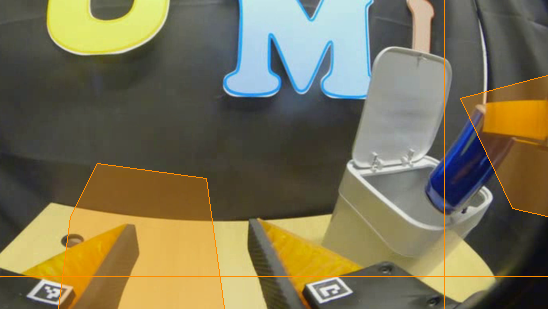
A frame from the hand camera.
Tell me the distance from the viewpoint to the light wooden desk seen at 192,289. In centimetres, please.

42.8

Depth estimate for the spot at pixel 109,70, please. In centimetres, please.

41.4

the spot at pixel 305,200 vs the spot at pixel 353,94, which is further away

spot at pixel 305,200

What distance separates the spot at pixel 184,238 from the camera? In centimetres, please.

57.8

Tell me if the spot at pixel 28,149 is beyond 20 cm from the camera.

Yes.

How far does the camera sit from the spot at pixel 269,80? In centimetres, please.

50.4

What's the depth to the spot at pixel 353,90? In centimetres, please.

56.4

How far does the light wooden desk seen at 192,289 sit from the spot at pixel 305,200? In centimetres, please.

38.4

